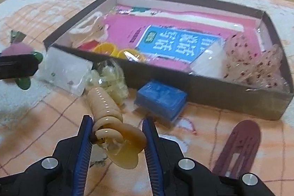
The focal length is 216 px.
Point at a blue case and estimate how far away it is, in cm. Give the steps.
Position in the image: (161, 98)
Edge pixels: (138, 90), (181, 110)
Apparent size = √((181 − 138)² + (110 − 90)²) = 47 px
Real size ≈ 4.5 cm
Distance from the camera = focal length × real size ÷ apparent size = 216 × 4.5 ÷ 47 = 20.7 cm
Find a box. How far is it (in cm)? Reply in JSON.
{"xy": [190, 87], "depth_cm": 20.5}
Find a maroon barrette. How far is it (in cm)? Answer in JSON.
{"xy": [241, 144], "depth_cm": 15.7}
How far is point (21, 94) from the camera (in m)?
0.234
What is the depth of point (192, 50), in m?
0.286
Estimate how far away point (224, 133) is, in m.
0.178
